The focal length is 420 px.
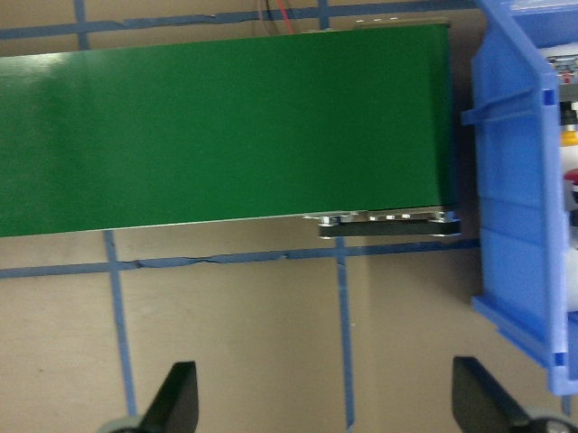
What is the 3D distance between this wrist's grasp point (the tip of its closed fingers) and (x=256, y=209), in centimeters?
21.5

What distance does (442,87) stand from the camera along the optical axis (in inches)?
13.97

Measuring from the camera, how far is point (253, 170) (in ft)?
1.184

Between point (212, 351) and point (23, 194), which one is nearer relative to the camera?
point (23, 194)

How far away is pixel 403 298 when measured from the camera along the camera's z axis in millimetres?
446

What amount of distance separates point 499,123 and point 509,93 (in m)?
0.033

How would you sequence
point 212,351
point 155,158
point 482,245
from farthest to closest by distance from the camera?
point 212,351
point 482,245
point 155,158

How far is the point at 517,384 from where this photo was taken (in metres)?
0.460

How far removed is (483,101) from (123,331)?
428mm

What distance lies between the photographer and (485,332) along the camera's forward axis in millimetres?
452

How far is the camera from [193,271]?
441 millimetres

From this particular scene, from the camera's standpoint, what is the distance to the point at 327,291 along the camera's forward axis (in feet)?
1.460

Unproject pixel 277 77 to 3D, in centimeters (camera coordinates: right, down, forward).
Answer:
(-1.1, -11.8, 35.5)

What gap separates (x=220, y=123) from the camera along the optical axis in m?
0.358

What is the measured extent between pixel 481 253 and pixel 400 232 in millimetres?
113

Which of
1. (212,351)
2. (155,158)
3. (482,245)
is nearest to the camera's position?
(155,158)

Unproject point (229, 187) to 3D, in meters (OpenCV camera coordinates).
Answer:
(-0.052, -0.025, 0.361)

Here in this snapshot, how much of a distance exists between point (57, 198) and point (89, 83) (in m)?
0.101

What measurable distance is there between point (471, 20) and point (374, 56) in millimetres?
136

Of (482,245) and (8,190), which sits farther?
(482,245)

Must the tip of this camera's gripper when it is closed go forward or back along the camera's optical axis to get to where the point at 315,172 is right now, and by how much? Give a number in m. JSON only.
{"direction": "forward", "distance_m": 0.202}

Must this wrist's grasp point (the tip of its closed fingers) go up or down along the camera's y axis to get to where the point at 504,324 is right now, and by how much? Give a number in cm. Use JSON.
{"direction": "down", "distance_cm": 4.0}

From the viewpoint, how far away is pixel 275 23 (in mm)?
409

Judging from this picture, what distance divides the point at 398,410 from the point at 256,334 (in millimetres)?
179

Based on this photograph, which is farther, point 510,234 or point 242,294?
point 242,294

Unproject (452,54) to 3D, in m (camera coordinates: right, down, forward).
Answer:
(0.160, -0.160, 0.415)

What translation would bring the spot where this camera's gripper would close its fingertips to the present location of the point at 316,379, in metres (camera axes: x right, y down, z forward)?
(0.016, 0.120, 0.298)
